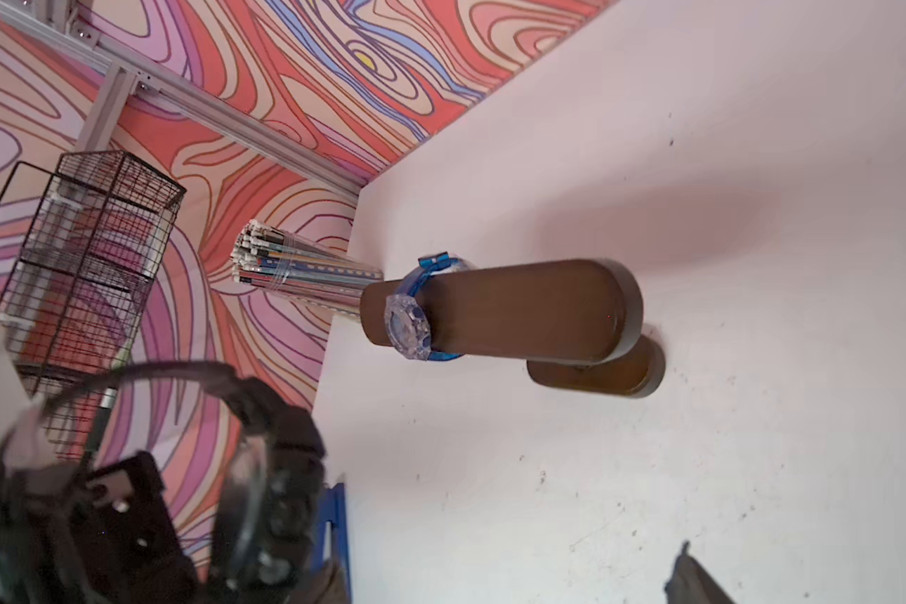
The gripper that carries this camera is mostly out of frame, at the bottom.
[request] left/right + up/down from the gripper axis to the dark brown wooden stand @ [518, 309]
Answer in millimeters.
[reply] You'd move 2 mm right and 21 mm down.
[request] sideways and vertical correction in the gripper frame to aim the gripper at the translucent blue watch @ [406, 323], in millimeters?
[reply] It's 69 mm left and 51 mm down.
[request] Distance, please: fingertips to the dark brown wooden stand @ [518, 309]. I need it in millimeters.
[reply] About 161 mm straight-line.
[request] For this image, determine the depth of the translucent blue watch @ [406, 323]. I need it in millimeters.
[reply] Roughly 299 mm from the viewpoint.
